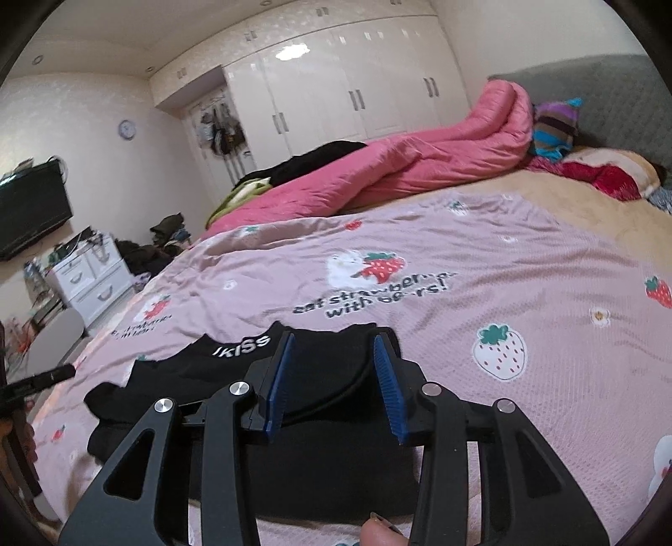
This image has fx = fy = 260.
- The spot at pixel column 349, row 446 closer than 2.8in to the lens?
- No.
- The spot at pixel column 452, row 142 closer than 30in to the lens?
- No.
- The spot at pixel column 210, row 86 closer than 40in to the lens?
- No.
- The spot at pixel column 201, row 138 closer than 300in to the lens?
- Yes.
- The spot at pixel column 292, row 321 closer than 10in to the lens?
- No.
- The spot at pixel column 448, row 317 closer than 5in to the lens?
- No.
- Please compute the straight-line distance between the spot at pixel column 452, row 142 and the spot at pixel column 292, row 321. No need to be exact.
- My estimate is 39in.
